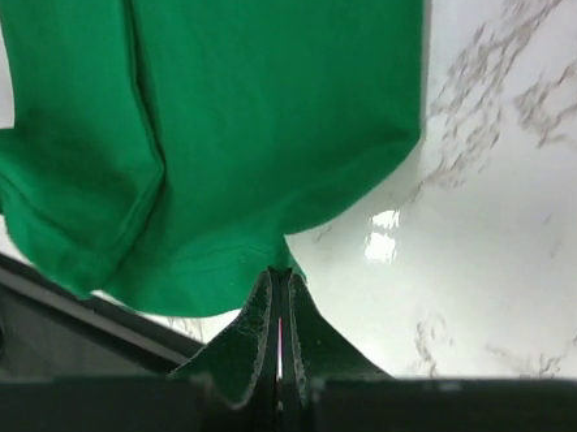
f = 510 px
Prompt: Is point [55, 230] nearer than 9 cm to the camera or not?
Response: nope

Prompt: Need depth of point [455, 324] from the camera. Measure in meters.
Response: 0.186 m

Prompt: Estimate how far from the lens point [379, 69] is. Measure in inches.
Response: 6.7 in

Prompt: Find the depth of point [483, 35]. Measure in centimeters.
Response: 15.2 cm

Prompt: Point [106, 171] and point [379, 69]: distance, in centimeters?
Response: 14.4 cm

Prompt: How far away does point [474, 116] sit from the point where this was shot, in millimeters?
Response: 160 mm

